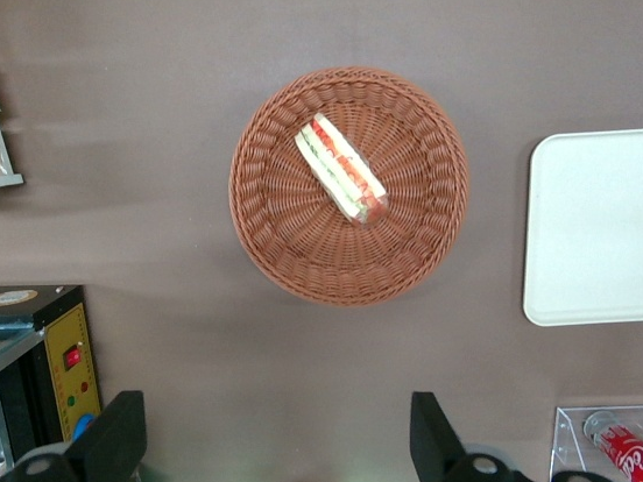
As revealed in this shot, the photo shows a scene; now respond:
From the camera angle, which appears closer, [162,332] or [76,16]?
[76,16]

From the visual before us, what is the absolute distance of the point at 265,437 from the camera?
0.696 metres

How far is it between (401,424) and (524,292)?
0.272m

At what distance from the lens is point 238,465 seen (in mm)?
707

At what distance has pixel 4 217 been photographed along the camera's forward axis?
622mm

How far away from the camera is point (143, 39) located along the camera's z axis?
57.4 cm

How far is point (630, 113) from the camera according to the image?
592 mm

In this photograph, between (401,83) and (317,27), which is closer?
(401,83)

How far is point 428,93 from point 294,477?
0.611 metres

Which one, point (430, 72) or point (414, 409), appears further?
point (430, 72)

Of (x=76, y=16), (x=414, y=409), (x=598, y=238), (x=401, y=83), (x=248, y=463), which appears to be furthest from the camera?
(x=248, y=463)

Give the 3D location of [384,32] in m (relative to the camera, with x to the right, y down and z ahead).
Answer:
(0.079, -0.262, 0.572)

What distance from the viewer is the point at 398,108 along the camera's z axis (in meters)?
0.564

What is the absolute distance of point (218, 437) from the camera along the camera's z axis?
0.696 metres

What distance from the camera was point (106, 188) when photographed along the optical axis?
61.4 cm

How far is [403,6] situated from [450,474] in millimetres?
583

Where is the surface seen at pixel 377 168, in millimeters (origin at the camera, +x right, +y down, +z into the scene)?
(74, -95, 594)

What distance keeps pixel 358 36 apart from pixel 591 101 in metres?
0.312

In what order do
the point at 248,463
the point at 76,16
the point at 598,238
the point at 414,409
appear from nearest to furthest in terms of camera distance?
the point at 414,409, the point at 76,16, the point at 598,238, the point at 248,463

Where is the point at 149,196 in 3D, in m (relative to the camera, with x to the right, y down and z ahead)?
(-0.235, -0.061, 0.616)

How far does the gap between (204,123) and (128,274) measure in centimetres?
23.9

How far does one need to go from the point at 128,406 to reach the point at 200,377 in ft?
1.897

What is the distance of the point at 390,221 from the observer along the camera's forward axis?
61.0cm
